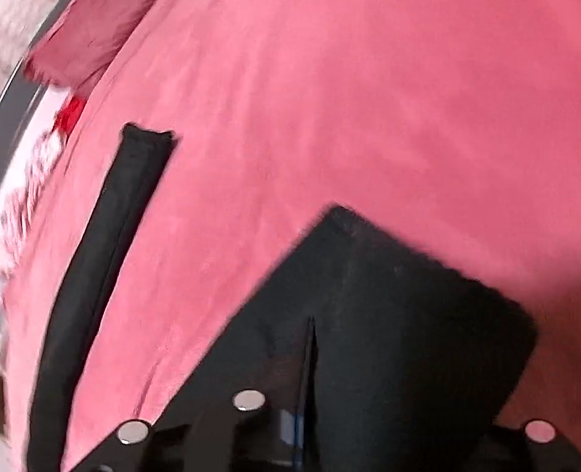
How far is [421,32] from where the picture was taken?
226 mm

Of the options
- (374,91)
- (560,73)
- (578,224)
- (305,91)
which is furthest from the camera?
(305,91)

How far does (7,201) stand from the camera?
130.4cm

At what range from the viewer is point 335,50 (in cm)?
28.6

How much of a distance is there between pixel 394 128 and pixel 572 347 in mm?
153

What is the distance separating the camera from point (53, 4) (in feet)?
4.12

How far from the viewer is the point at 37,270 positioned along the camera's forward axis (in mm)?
840

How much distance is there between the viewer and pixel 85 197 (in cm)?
66.5

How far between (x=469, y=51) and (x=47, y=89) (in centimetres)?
183.4

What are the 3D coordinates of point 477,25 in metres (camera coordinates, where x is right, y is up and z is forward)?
(0.117, 0.137, 0.194)

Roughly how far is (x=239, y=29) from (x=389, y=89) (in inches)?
12.74

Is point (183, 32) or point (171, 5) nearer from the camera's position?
point (183, 32)

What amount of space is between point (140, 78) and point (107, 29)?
917mm

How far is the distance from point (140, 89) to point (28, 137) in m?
1.21

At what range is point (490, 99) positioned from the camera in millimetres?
169

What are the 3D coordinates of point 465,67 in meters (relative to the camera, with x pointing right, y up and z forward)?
(0.100, 0.100, 0.188)

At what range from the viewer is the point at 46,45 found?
1.24 m

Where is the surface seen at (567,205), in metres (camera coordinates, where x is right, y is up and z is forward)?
(0.114, 0.013, 0.125)

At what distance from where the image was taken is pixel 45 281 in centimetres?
71.7

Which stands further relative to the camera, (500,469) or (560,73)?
(560,73)

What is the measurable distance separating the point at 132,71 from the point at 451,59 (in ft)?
2.97

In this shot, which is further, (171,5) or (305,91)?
(171,5)

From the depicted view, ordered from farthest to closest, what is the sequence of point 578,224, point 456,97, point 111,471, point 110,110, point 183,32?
point 110,110 > point 183,32 > point 456,97 > point 578,224 > point 111,471
